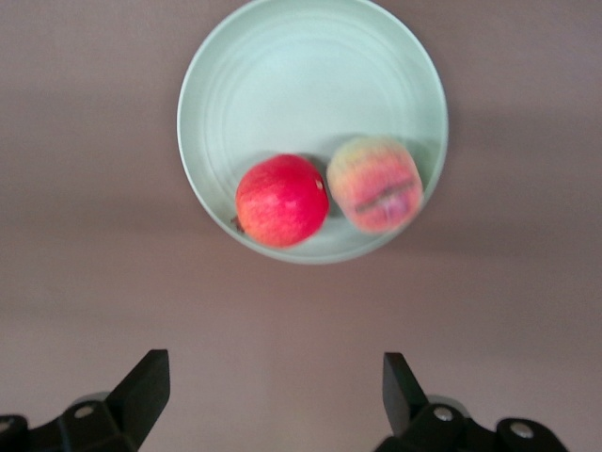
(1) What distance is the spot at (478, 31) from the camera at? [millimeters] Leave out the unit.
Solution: 287
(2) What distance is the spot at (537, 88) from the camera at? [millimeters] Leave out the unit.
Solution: 301
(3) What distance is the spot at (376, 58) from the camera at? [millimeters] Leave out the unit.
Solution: 296
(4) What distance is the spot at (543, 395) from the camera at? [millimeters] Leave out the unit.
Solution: 441
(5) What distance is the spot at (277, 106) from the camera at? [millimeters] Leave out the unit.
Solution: 318
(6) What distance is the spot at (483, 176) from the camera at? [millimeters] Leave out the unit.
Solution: 335
